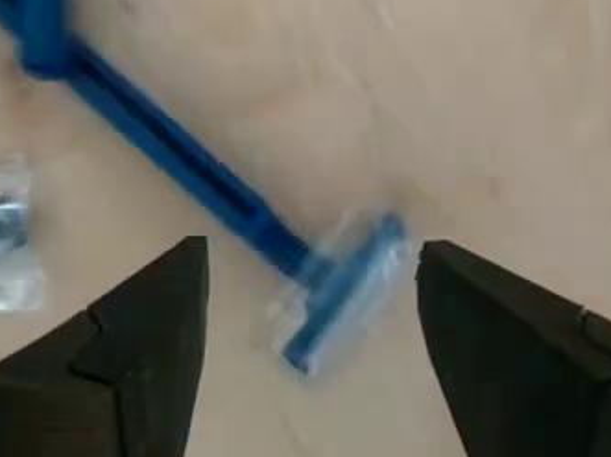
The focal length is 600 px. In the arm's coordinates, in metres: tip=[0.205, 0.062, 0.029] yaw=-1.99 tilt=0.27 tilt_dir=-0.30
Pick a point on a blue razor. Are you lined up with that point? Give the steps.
Blue razor: at (194, 183)
Going straight down, the gripper lands at: (300, 218)
Gap right in the image ~ -0.025 m
Gap up in the image ~ 0.010 m
Image right, in the arm's axes = (cos(yaw), sin(yaw)) = (cos(-1.99), sin(-1.99)) = (-0.407, -0.913)
Image up, in the arm's axes = (-sin(yaw), cos(yaw)) = (0.913, -0.407)
Move = gap right * image right + gap up * image up = -0.025 * (-0.407, -0.913) + 0.010 * (0.913, -0.407) = (0.019, 0.019) m
Target = tip + move = (0.205, 0.062) + (0.019, 0.019) = (0.224, 0.081) m
Length of the move = sqrt(0.019**2 + 0.019**2) = 0.027 m
Lined up (within 0.02 m)? 0.027 >= 0.02, so no
